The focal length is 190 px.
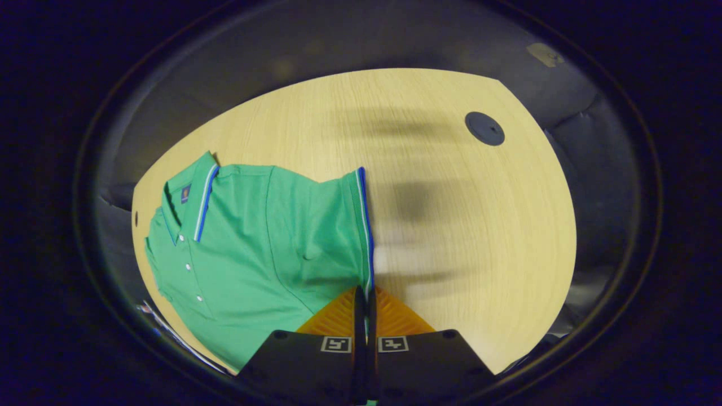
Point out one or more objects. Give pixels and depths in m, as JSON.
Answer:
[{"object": "tabletop", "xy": [462, 226], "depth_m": 0.137}, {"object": "sleeve", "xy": [338, 226], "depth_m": 0.149}]

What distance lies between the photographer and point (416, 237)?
13.9cm

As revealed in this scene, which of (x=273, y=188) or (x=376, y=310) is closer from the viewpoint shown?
(x=376, y=310)

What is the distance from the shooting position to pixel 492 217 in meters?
0.135

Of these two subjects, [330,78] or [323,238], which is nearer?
[323,238]

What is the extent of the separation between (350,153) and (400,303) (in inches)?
5.78

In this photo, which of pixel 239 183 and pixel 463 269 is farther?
pixel 239 183

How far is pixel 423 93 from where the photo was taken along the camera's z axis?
6.70 inches

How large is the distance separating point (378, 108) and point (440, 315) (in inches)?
9.43

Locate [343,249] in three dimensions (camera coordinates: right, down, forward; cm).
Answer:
(-1.6, 3.9, 14.5)

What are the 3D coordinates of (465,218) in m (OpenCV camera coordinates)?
(0.088, 0.010, 0.138)

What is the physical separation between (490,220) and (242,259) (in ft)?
0.792

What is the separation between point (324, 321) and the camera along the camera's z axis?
0.280 feet

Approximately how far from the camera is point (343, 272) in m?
0.140

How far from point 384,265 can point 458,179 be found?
0.352ft

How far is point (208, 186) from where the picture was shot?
0.532 feet

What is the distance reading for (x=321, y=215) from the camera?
149 mm

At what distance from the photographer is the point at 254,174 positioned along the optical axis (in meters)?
0.164
